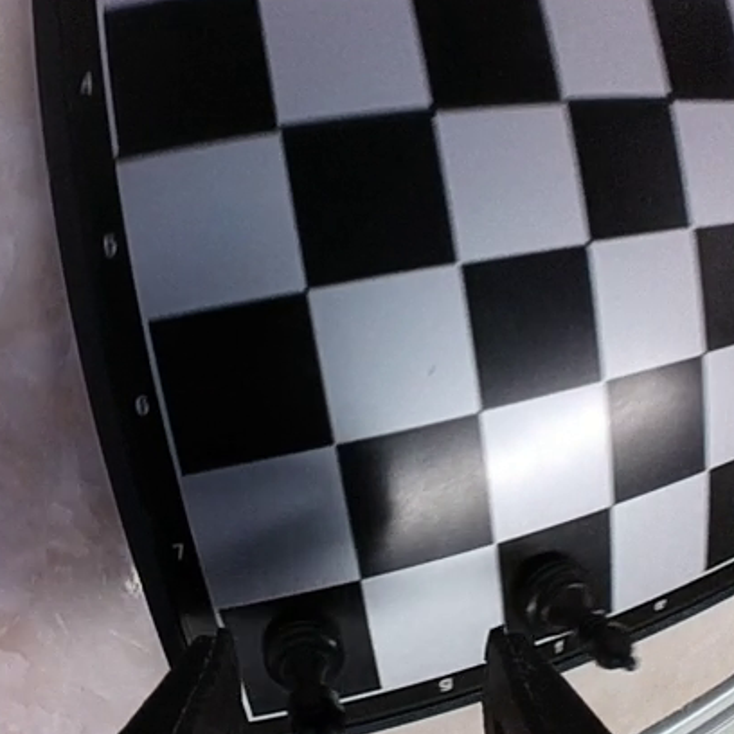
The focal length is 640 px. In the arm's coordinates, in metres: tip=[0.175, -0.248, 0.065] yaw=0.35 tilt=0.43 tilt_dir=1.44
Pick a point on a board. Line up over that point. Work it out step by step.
Board: pixel (492, 238)
Going straight down, the gripper lands at: (323, 571)
Offset right in the picture ≈ 0.037 m
Offset up in the picture ≈ 0.070 m
Picture right, in the arm's axes = (cos(yaw), sin(yaw)) = (cos(0.35), sin(0.35)) = (0.939, 0.343)
Picture up, in the arm's axes = (-sin(yaw), cos(yaw)) = (-0.343, 0.939)
Move = offset right * picture right + offset up * picture up = 0.037 * (0.939, 0.343) + 0.070 * (-0.343, 0.939) = (0.011, 0.078) m
Goal = tip + move = (0.175, -0.248) + (0.011, 0.078) = (0.186, -0.170) m
Distance to move = sqrt(0.011^2 + 0.078^2) = 0.079 m
Lined up already (within 0.02 m)? 0.079 >= 0.02, so no
